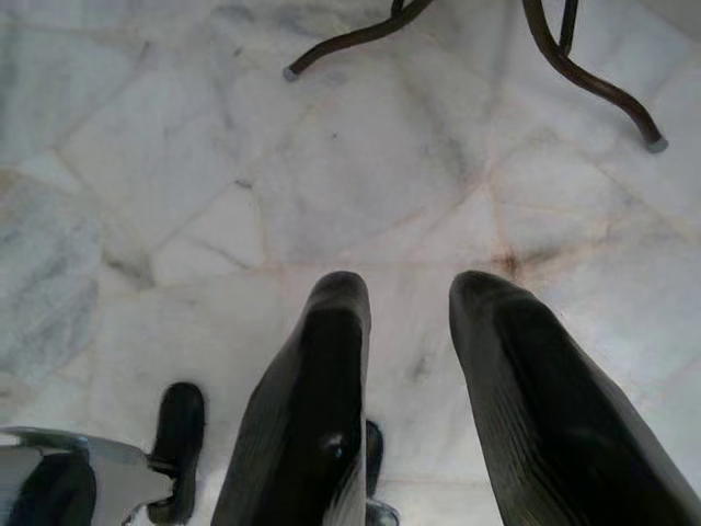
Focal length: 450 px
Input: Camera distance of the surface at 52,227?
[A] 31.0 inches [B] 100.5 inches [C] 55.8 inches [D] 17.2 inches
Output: [A]
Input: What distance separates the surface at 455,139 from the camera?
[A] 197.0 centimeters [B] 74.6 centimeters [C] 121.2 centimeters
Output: [B]
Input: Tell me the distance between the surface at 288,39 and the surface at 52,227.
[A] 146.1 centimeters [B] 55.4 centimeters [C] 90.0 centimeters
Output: [B]
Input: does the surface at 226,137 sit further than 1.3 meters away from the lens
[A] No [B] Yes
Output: [A]
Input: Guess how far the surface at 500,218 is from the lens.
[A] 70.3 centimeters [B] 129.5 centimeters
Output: [A]
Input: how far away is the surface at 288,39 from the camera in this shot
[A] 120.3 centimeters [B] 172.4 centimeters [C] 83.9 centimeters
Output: [C]
